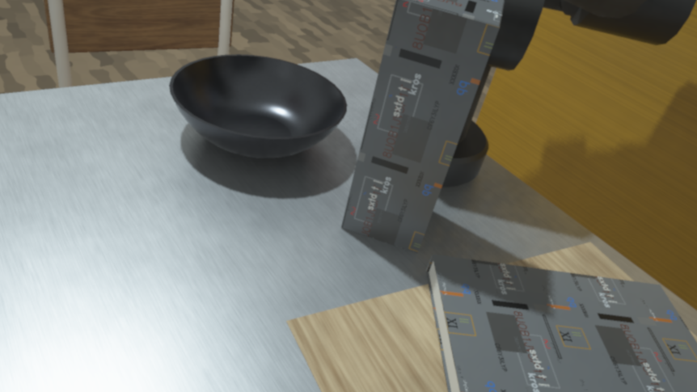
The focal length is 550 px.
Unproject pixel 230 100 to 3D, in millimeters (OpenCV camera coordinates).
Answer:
(-126, -102, 590)

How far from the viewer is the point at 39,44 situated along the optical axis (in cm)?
245.4

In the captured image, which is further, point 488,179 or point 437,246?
point 488,179

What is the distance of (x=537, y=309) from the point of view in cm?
41.1

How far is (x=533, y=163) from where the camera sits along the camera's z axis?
0.993 metres

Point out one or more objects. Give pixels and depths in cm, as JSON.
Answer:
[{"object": "bowl", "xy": [257, 104], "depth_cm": 60.1}, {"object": "box", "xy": [419, 111], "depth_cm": 39.7}]

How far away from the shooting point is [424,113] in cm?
39.7

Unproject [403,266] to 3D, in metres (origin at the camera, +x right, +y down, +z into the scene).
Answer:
(0.045, 0.058, 0.451)

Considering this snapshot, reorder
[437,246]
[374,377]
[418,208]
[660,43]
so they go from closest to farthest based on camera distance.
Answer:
[374,377]
[418,208]
[437,246]
[660,43]

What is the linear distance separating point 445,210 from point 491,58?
0.145 metres

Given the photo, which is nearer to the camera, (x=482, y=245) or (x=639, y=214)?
(x=482, y=245)

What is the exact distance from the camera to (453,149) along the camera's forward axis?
40.5cm

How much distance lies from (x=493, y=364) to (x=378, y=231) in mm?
149

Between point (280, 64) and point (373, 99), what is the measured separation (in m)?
0.236

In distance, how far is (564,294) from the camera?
16.95 inches

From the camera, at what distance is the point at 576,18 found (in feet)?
2.224

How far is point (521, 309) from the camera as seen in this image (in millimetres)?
408

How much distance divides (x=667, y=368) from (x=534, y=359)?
10.1 centimetres
